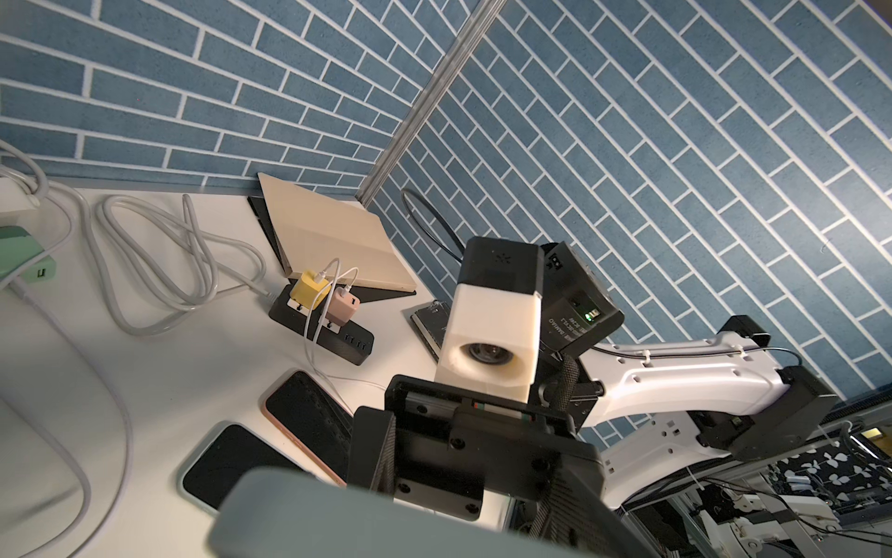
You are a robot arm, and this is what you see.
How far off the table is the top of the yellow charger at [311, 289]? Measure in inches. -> Around 4.5 in
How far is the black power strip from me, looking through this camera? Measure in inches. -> Around 19.0 in
